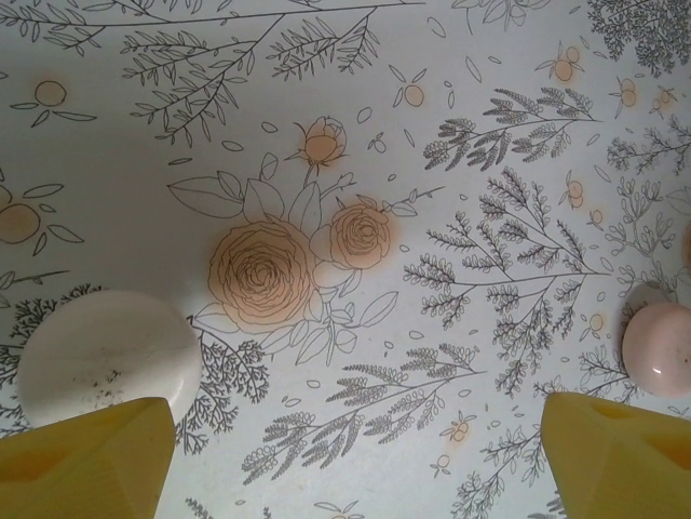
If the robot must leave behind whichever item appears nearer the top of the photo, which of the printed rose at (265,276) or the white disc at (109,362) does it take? the white disc
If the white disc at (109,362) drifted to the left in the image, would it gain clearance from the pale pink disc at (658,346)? yes
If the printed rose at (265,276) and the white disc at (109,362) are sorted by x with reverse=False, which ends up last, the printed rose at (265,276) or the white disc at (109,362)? the printed rose
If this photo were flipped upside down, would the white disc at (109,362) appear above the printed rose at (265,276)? yes
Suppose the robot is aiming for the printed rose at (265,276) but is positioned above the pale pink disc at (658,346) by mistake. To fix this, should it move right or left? left
